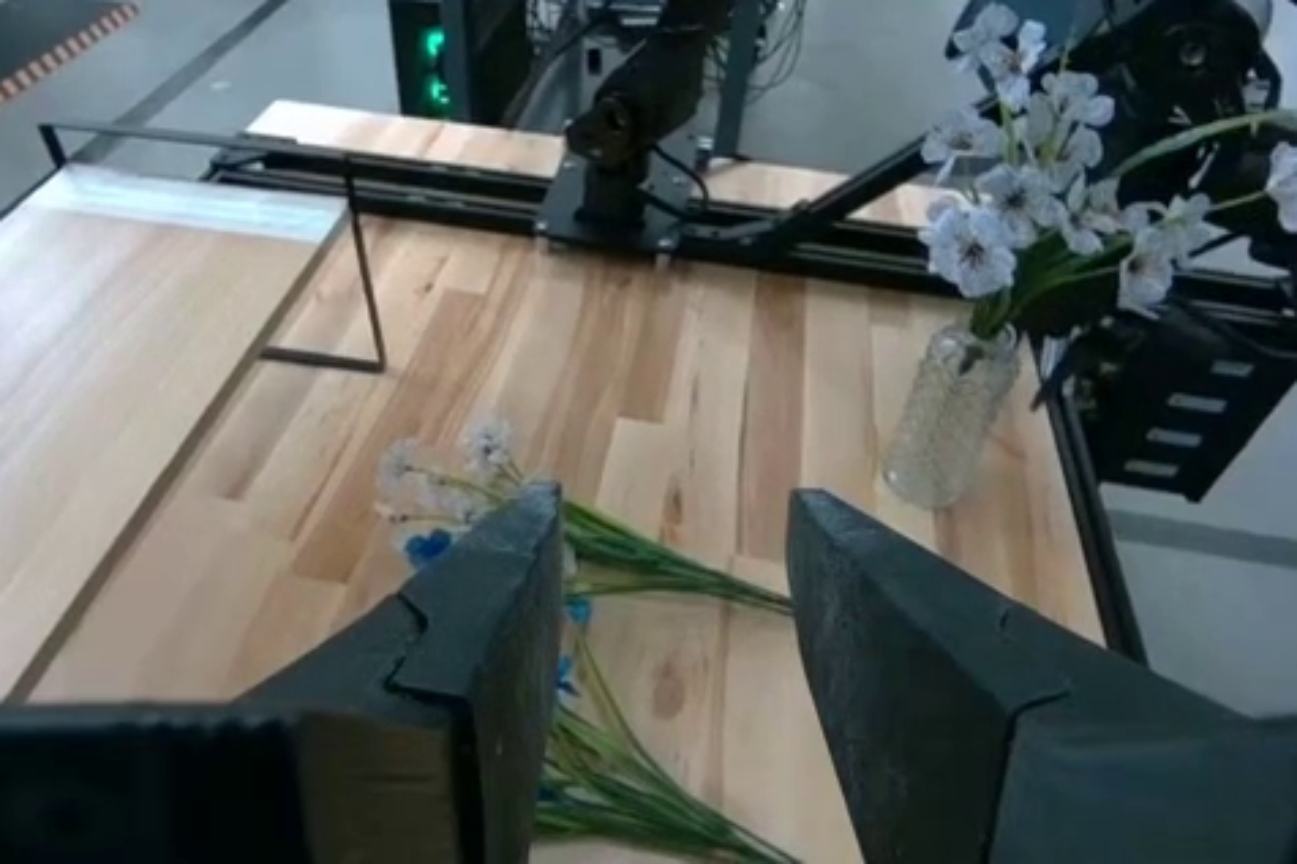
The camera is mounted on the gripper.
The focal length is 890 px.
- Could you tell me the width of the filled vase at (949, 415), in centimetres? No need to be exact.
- Roughly 6 cm.
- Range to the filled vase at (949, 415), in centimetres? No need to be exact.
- It's roughly 53 cm from the lens.
